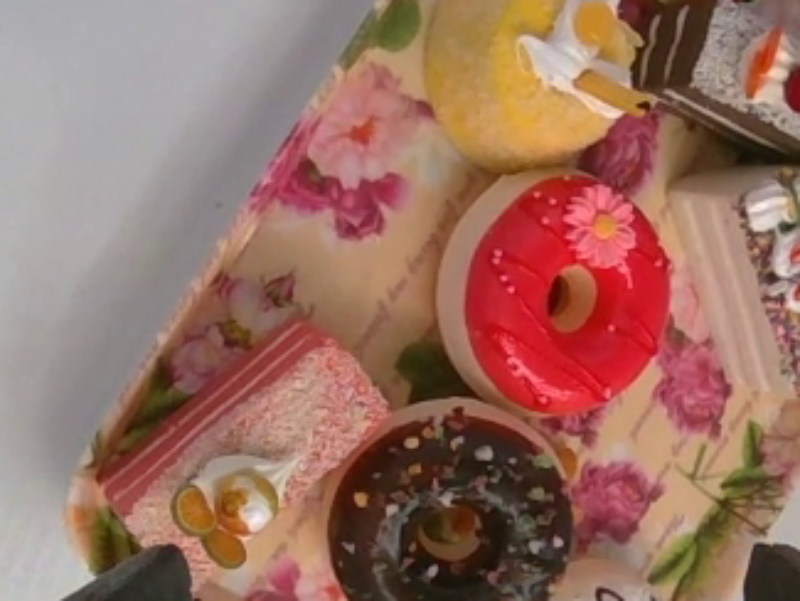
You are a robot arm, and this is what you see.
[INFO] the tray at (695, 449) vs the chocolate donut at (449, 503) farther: the tray
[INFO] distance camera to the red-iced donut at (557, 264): 28 cm
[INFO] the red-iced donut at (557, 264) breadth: 6 cm
